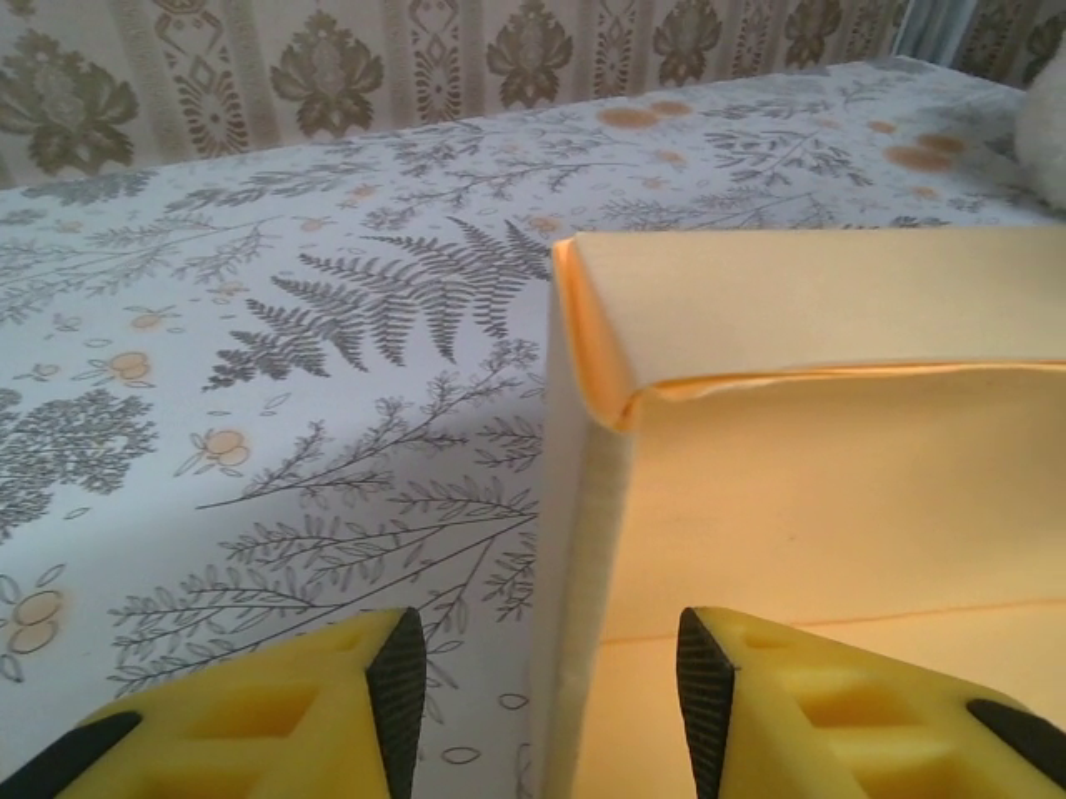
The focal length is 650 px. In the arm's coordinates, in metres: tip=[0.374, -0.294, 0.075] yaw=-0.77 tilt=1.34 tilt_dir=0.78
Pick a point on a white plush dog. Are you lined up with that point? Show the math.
White plush dog: pixel (1038, 125)
Spot straight below the gripper: (537, 787)
Gap right in the picture ~ 0.254 m
Gap up in the picture ~ 0.291 m
Picture right, in the arm's axes = (cos(yaw), sin(yaw)) = (cos(-0.77), sin(-0.77)) = (0.718, -0.696)
Picture up, in the arm's axes = (-sin(yaw), cos(yaw)) = (0.696, 0.718)
Move = gap right * picture right + gap up * picture up = 0.254 * (0.718, -0.696) + 0.291 * (0.696, 0.718) = (0.385, 0.032) m
New position = tip + move = (0.374, -0.294) + (0.385, 0.032) = (0.759, -0.262) m
Distance to move = sqrt(0.385**2 + 0.032**2) = 0.386 m
Lined up (within 0.02 m)? 0.386 >= 0.02, so no
